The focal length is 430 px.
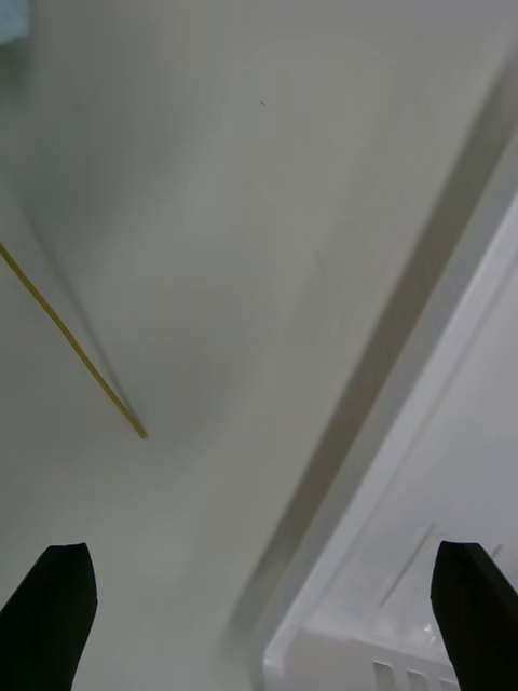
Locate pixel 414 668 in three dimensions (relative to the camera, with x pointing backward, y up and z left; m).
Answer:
(-0.284, -0.218, -0.110)

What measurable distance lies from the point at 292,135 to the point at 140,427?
0.169 metres

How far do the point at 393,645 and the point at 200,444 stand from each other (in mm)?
198

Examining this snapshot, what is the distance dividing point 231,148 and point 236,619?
29.4 cm

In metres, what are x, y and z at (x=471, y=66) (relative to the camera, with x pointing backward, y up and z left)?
(-0.181, 0.121, -0.094)

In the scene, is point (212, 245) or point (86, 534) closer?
point (212, 245)

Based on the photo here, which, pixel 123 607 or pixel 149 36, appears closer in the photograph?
pixel 149 36

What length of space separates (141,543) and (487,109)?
0.300 metres

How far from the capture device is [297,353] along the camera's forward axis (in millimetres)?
224

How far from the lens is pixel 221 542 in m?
0.266

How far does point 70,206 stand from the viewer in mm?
200

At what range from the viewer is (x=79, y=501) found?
0.256 metres

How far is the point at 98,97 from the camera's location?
185mm

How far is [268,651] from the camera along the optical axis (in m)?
0.246

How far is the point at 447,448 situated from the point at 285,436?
0.090 meters

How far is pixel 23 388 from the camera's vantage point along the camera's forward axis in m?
0.231

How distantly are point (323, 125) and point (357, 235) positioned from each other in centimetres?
5.2

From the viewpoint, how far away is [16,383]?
0.230m

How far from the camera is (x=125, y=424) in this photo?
239 mm

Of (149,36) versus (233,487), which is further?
(233,487)

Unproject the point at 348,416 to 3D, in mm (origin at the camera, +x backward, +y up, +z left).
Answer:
(-237, -39, -53)
